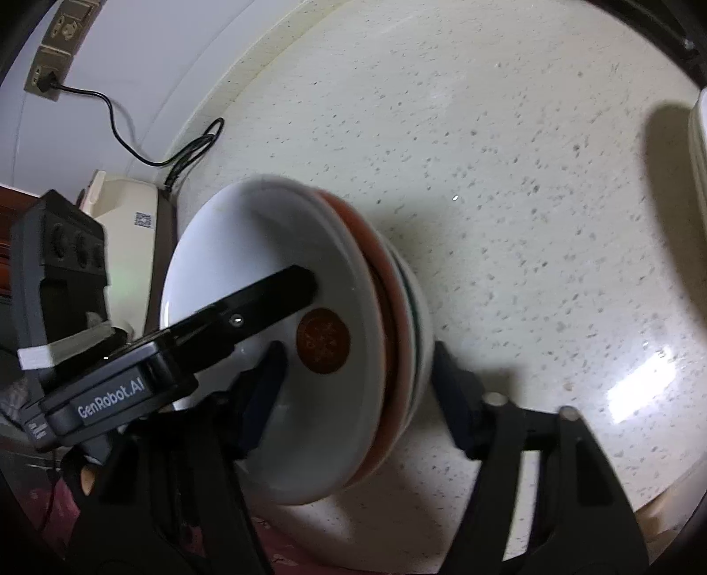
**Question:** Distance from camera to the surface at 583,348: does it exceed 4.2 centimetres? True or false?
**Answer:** True

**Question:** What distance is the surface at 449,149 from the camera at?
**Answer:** 11.4 centimetres

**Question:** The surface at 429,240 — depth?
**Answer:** 11.4 centimetres

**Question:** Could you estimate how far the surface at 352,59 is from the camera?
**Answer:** 16.3 centimetres

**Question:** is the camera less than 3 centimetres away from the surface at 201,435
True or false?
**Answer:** False

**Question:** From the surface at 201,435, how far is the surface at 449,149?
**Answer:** 15.2 centimetres

